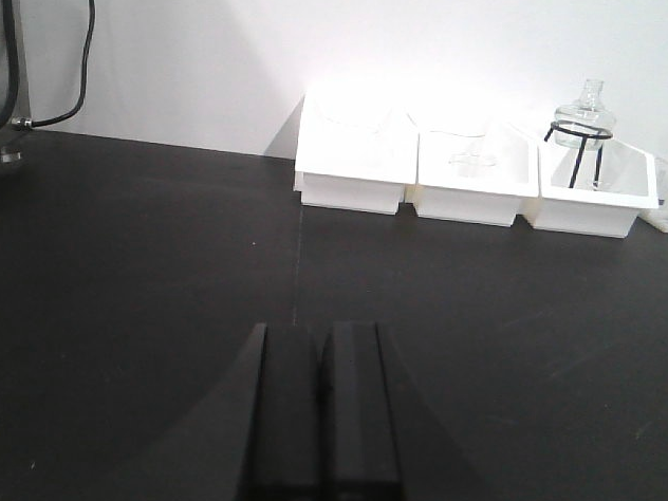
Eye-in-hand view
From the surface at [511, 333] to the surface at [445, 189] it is 9.7 inches.
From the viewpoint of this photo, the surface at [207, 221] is 23.8 inches away.
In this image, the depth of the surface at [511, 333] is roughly 18.7 inches.
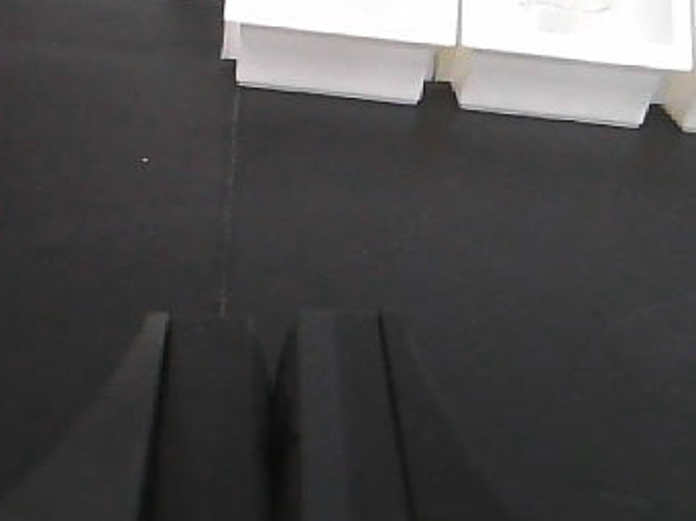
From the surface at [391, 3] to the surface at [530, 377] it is 15.2 inches.
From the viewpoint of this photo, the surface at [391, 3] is 29.3 inches away.
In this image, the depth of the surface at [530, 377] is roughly 17.5 inches.
